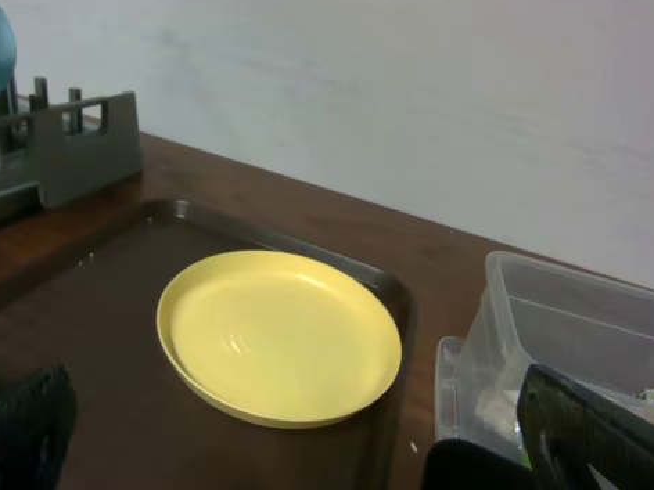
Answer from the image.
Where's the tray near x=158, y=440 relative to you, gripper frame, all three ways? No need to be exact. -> 8 centimetres to the left, 14 centimetres down and 12 centimetres forward from the fingertips.
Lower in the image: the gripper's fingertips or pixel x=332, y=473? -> In the image, pixel x=332, y=473 appears lower than the gripper's fingertips.
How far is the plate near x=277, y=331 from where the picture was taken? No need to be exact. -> It's roughly 36 centimetres from the lens.
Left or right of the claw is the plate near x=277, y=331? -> Pretty sure it's left.
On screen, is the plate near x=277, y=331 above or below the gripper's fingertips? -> In the picture, the plate near x=277, y=331 is above the gripper's fingertips.
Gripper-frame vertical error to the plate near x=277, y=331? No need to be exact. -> The gripper's vertical error to the plate near x=277, y=331, expressed in its own frame, is 14 centimetres down.
